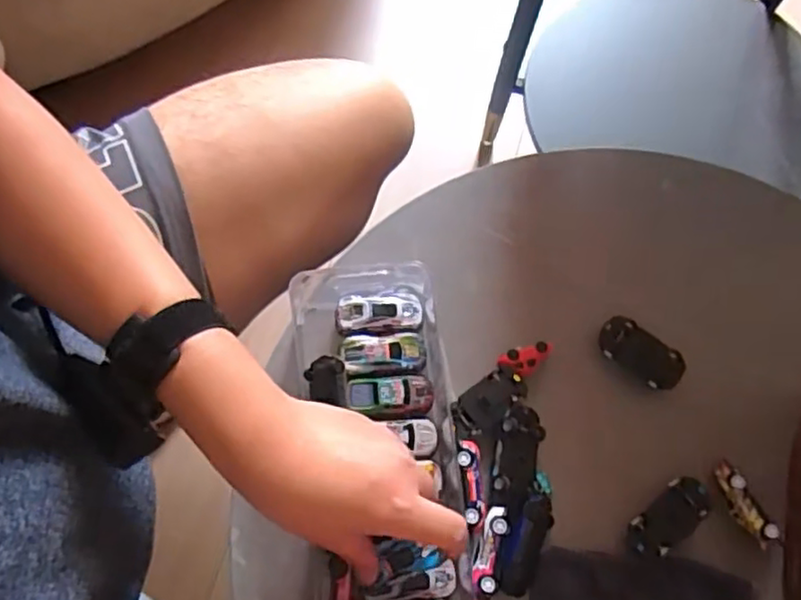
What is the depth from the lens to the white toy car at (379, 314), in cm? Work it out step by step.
Edge pixels: (335, 315), (423, 311)
True size parallel to the image plane ≈ 6.6 cm
Size in pixels = √((423 - 335)² + (315 - 311)²) = 88 px
Focal length ≈ 670 px
Distance from the camera = focal length × true size / size in pixels = 670 × 6.6 / 88 = 50.2 cm
